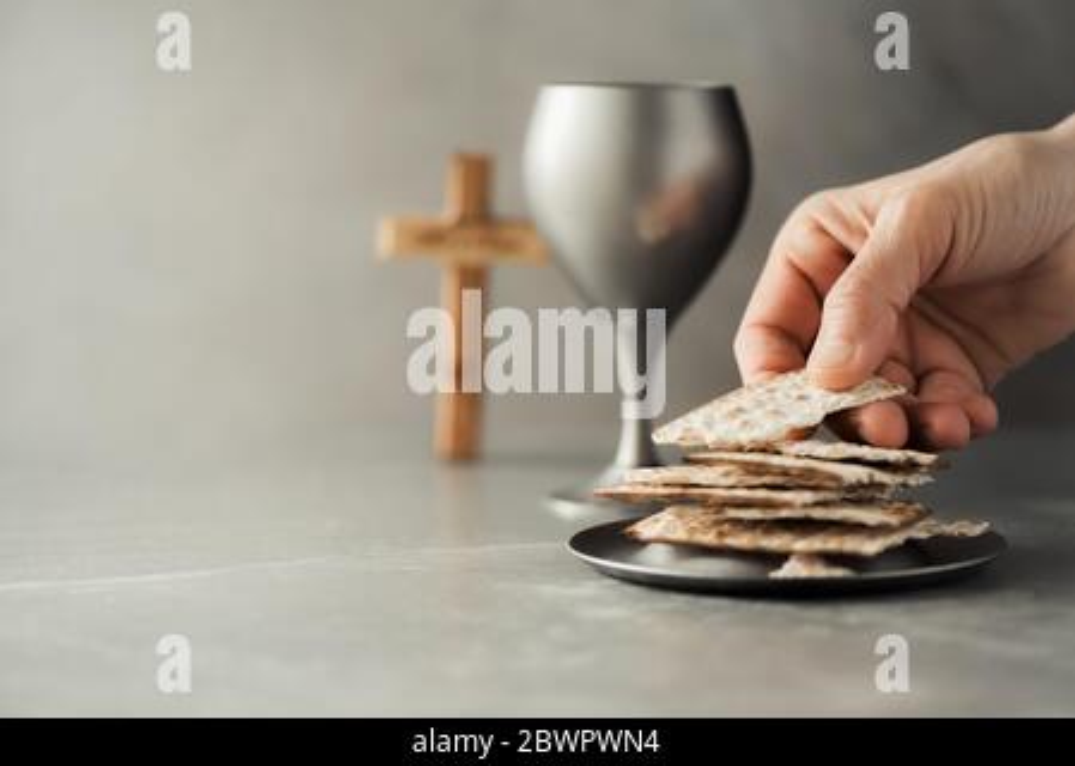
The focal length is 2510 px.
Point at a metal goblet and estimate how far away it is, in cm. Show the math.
Location: (635, 214)
Endpoints: (606, 511), (645, 84)
Span in pixels = sqrt((645 - 606)^2 + (511 - 84)^2) = 429 px
Actual span ≈ 18.7 cm
Distance = focal length * actual span / span in pixels = 2510 * 18.7 / 429 = 109.4 cm
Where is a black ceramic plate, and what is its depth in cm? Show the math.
Location: (755, 568)
Endpoints: (568, 544), (999, 554)
Span in pixels = sqrt((999 - 568)^2 + (554 - 544)^2) = 431 px
Actual span ≈ 15.3 cm
Distance = focal length * actual span / span in pixels = 2510 * 15.3 / 431 = 89.1 cm
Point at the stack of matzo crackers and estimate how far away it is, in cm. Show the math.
Location: (784, 482)
Endpoints: (597, 491), (985, 525)
Span in pixels = sqrt((985 - 597)^2 + (525 - 491)^2) = 389 px
Actual span ≈ 13.9 cm
Distance = focal length * actual span / span in pixels = 2510 * 13.9 / 389 = 89.7 cm
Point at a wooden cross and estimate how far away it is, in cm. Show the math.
Location: (460, 274)
Endpoints: (456, 458), (465, 154)
Span in pixels = sqrt((465 - 456)^2 + (458 - 154)^2) = 304 px
Actual span ≈ 15.3 cm
Distance = focal length * actual span / span in pixels = 2510 * 15.3 / 304 = 126.3 cm
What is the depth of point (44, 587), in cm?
91.9
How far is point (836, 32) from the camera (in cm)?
134.3
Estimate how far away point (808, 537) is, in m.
0.877
